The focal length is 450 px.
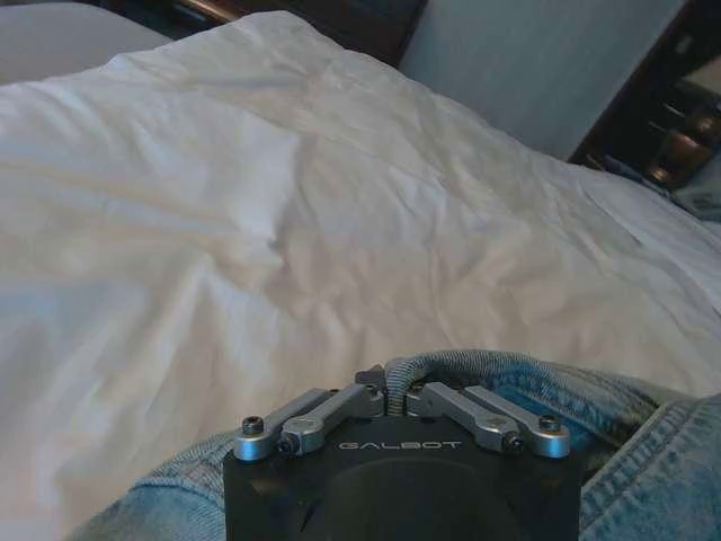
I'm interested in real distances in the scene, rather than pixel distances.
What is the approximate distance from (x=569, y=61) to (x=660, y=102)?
0.648 m

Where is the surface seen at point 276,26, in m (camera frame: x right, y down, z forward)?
(-0.206, -0.604, 1.064)

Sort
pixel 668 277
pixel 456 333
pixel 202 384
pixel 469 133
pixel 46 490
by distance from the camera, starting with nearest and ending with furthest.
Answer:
1. pixel 46 490
2. pixel 202 384
3. pixel 456 333
4. pixel 668 277
5. pixel 469 133

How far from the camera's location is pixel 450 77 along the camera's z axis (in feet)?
10.263

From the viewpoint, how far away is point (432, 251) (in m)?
0.528

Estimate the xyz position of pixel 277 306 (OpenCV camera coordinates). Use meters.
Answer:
(-0.064, 0.022, 0.335)

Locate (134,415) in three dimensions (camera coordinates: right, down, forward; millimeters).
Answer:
(-117, 71, 226)

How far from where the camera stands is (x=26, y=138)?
33.1 cm

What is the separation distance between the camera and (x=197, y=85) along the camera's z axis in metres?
0.579

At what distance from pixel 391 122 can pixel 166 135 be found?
19.12 inches

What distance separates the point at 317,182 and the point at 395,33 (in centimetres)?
246.7

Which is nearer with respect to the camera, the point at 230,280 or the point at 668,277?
the point at 230,280

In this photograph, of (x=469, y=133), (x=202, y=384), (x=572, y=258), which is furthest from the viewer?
(x=469, y=133)

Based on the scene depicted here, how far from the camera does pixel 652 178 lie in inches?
84.68

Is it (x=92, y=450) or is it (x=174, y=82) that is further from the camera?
(x=174, y=82)

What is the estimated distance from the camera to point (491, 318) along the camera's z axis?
48.2 centimetres

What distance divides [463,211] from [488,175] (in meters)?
0.324

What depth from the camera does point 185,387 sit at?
25.0 cm

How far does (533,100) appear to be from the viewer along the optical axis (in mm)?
3202

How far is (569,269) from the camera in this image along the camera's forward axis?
0.622 m

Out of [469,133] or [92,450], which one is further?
[469,133]

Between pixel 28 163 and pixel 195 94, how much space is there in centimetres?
23.0
